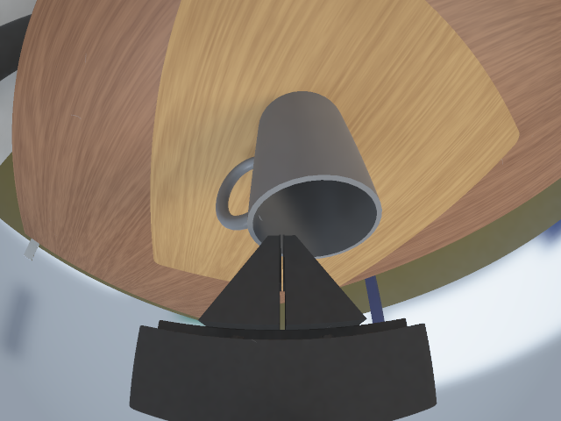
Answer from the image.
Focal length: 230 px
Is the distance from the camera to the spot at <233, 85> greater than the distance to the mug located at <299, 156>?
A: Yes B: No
A
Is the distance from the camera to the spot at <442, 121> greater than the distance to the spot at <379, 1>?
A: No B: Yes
B
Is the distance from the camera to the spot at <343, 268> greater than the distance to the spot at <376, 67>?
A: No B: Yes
B
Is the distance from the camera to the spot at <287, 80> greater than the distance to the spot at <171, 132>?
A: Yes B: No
B
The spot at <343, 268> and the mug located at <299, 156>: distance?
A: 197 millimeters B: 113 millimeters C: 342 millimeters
C
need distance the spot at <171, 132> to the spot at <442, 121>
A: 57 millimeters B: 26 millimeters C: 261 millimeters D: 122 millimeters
C
